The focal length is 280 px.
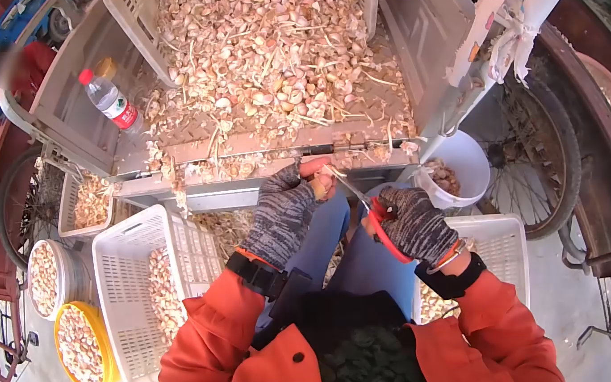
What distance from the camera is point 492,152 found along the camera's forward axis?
0.708m

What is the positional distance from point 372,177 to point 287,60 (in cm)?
36.1

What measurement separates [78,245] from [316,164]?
1.369 metres

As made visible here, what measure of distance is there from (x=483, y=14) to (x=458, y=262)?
29.2 centimetres

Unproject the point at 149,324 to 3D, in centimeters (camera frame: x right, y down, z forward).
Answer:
(-57.7, 48.1, 80.0)

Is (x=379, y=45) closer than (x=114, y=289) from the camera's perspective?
Yes

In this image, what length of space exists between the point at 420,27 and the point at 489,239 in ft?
2.463

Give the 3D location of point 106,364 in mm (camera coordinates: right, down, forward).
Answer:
(-628, 523, 549)

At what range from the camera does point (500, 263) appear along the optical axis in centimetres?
72.5

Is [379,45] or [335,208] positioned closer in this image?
[335,208]

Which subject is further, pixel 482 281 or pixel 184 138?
pixel 184 138

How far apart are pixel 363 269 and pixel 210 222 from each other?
68.3cm

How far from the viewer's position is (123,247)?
816 mm

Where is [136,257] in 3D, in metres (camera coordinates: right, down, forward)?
(-0.662, 0.251, 0.902)

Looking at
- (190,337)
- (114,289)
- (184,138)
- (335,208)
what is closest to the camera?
(190,337)

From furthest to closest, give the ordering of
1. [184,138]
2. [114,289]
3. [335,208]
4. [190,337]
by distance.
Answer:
[114,289] > [184,138] > [335,208] > [190,337]

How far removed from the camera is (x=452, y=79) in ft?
1.035

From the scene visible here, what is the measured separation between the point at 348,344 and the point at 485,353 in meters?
0.175

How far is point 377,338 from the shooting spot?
0.278 metres

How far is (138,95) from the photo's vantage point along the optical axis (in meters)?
0.630

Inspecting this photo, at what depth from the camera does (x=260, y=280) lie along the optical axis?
0.297 m

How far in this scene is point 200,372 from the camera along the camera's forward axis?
0.238 metres

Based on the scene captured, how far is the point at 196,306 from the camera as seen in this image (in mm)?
277
